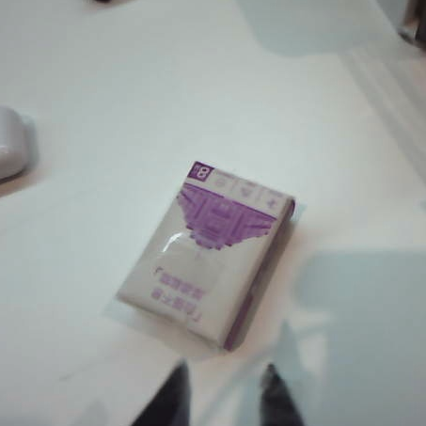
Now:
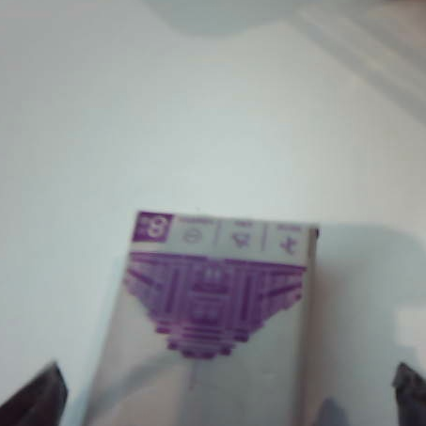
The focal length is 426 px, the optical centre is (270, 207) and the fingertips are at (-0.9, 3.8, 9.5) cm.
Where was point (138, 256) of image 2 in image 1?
[188, 185]
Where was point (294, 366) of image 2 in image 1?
[252, 267]
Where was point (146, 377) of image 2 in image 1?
[175, 247]
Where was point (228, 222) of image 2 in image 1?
[242, 181]
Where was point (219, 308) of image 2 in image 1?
[222, 225]
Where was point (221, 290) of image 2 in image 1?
[226, 216]
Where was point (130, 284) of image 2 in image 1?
[179, 199]
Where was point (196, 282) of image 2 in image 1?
[213, 208]
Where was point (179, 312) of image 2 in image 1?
[200, 221]
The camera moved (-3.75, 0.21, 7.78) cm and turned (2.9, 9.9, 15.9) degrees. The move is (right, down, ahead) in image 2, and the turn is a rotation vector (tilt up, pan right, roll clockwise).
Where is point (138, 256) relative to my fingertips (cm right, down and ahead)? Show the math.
Same point in image 1: (188, 185)
Lens distortion: small
With the camera's turn undone = (188, 185) rotated by (-2.9, -9.9, -15.9) degrees = (109, 241)
Disparity in x = 109 − 138 = -29 px
Pixels from centre = 109 − 270 = -161 px
Depth = (focal length × move right − pixels from centre × move ahead) / disparity = (426 × (-3.75) − (-161) × 7.78) / (-29) = (-1597.5 − (-1252.58)) / (-29) = -344.92 / (-29) = 11.9 cm
Right of the camera = (x − centre x) × depth / focal length = (138 − 270) × 11.9 / 426 = -3.7 cm
Down from the camera = (y − centre y) × depth / focal length = (256 − 207) × 11.9 / 426 = 1.4 cm
From the fingertips = (right, down, depth) − fingertips = (-3.7, 1.4, 11.9) − (-0.9, 3.8, 9.5) = (-2.8, -2.4, 2.4) cm
Between the fingers? no
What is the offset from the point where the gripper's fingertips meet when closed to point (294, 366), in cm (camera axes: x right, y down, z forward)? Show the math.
Same point in image 1: (252, 267)
Lens distortion: small
With the camera's turn undone = (252, 267) rotated by (-2.9, -9.9, -15.9) degrees = (198, 303)
Disparity in x = 198 − 294 = -96 px
Pixels from centre = 198 − 270 = -72 px
Depth = (focal length × move right − pixels from centre × move ahead) / disparity = (426 × (-3.75) − (-72) × 7.78) / (-96) = (-1597.5 − (-560.16)) / (-96) = -1037.34 / (-96) = 10.8 cm
Right of the camera = (x − centre x) × depth / focal length = (294 − 270) × 10.8 / 426 = 0.6 cm
Down from the camera = (y − centre y) × depth / focal length = (366 − 207) × 10.8 / 426 = 4.0 cm
From the fingertips = (right, down, depth) − fingertips = (0.6, 4.0, 10.8) − (-0.9, 3.8, 9.5) = (1.5, 0.2, 1.3) cm
Between the fingers? maybe
